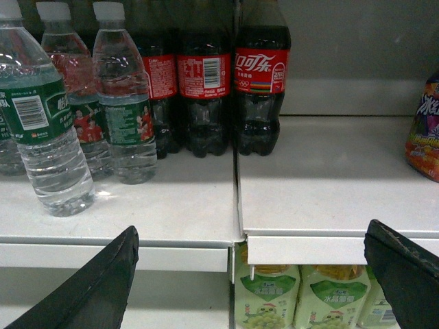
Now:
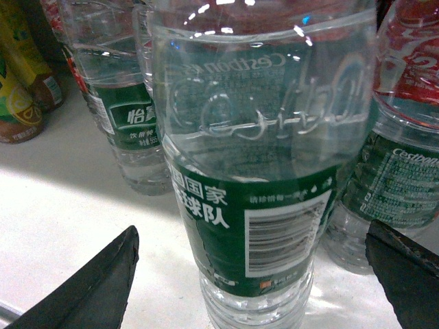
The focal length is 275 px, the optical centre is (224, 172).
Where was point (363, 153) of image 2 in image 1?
[101, 113]
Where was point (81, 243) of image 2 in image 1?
out of view
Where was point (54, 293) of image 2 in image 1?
on the gripper
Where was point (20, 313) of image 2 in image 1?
out of view
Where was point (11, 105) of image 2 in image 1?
out of view
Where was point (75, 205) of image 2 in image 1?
out of view
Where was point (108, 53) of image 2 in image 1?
out of view
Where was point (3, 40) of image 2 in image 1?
out of view
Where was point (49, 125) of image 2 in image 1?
out of view
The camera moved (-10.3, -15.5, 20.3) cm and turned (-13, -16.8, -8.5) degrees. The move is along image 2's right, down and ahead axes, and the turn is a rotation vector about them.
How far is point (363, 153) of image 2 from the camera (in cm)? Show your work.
Same point in image 1: (101, 113)
Lens distortion: small
Corrected for the turn = (101, 113) rotated by (13, 16.8, 8.5) degrees = (197, 39)
Disparity in x = 197 - 363 = -166 px
Pixels from centre = 197 - 224 = -27 px
Depth = (focal length * move right - pixels from centre * move ahead) / disparity = (275 * (-10.3) - (-27) * 20.3) / (-166) = (-2832.5 - (-548.1)) / (-166) = -2284.4 / (-166) = 13.8 cm
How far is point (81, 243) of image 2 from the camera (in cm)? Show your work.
Same point in image 1: out of view, so can't triangulate
Depth: about 22.7 cm
